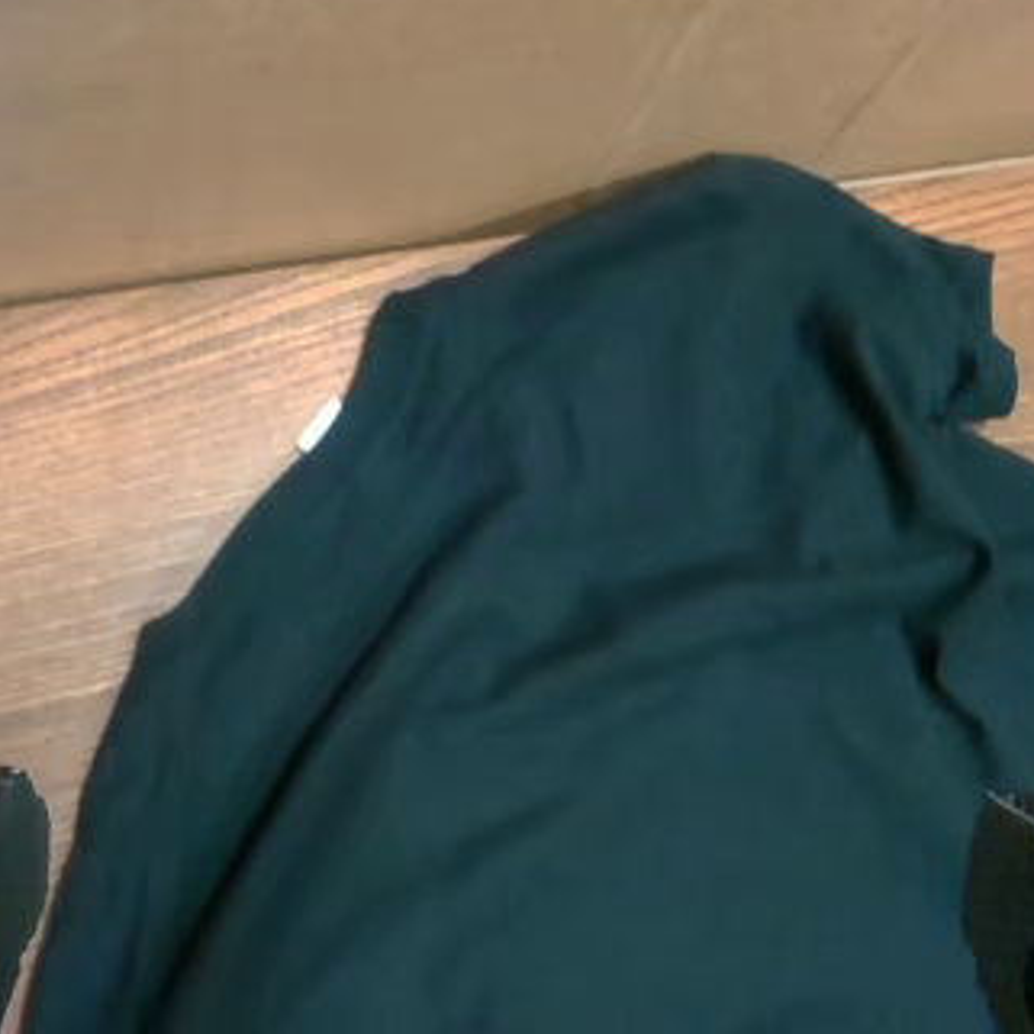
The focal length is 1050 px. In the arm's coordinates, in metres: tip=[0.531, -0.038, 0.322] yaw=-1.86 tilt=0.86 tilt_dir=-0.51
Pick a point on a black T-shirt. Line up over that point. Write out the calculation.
Black T-shirt: at (597, 678)
Where the gripper would land: (289, 859)
Error right in the picture: about 0.121 m
Error up in the picture: about 0.073 m
Picture right, in the arm's axes = (cos(yaw), sin(yaw)) = (cos(-1.86), sin(-1.86)) = (-0.285, -0.958)
Picture up, in the arm's axes = (-sin(yaw), cos(yaw)) = (0.958, -0.285)
Move = error right * picture right + error up * picture up = 0.121 * (-0.285, -0.958) + 0.073 * (0.958, -0.285) = (0.035, -0.137) m
Target = tip + move = (0.531, -0.038) + (0.035, -0.137) = (0.566, -0.175) m
Length of the move = sqrt(0.035^2 + (-0.137)^2) = 0.141 m
Lined up before moving (within 0.02 m)? 0.141 >= 0.02, so no
